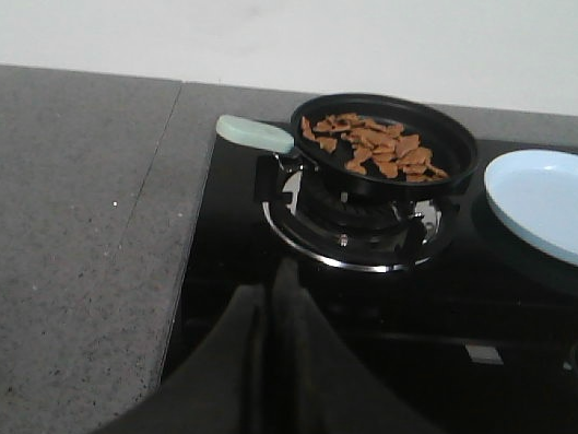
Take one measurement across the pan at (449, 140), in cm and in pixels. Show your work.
Real span ≈ 21.9 cm
Edges: (216, 124), (477, 161)
Span in pixels = √((477 - 216)² + (161 - 124)²) = 264 px
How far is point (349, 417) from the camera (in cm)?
6.9
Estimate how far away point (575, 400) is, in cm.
36.7
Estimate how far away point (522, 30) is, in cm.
68.8
